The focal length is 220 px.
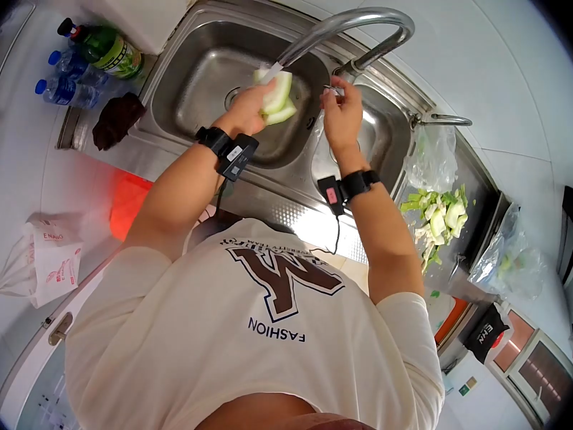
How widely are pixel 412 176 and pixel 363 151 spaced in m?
0.197

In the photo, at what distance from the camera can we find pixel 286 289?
0.243m

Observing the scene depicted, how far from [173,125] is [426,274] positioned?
99.2 cm

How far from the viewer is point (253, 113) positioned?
13.26 inches

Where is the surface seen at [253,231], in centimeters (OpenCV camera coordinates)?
(-6.7, 3.3, 44.5)

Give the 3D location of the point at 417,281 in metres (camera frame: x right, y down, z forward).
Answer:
(0.197, 0.096, 0.276)

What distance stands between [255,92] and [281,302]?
0.325m

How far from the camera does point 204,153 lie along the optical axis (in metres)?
0.302

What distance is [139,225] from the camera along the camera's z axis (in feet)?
0.842

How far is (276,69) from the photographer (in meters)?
0.293

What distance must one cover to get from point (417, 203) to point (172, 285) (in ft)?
2.201

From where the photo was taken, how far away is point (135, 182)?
0.700 m

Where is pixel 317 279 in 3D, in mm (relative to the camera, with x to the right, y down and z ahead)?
(41, 83, 273)

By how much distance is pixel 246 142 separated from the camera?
0.995 ft

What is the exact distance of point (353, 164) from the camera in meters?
0.338

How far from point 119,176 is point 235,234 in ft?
2.016

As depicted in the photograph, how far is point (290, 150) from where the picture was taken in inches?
25.33
